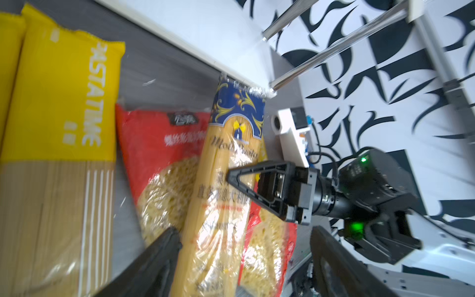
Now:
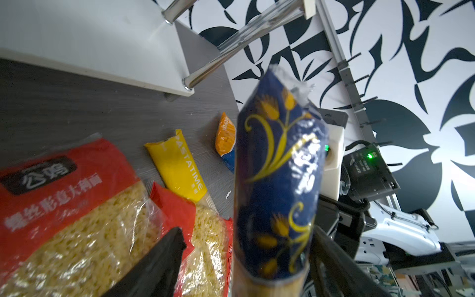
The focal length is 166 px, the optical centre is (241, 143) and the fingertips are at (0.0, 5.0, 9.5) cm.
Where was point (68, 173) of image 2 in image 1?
[194, 123]
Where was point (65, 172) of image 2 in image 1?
[193, 121]
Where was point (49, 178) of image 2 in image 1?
[186, 121]
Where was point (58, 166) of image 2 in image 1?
[191, 117]
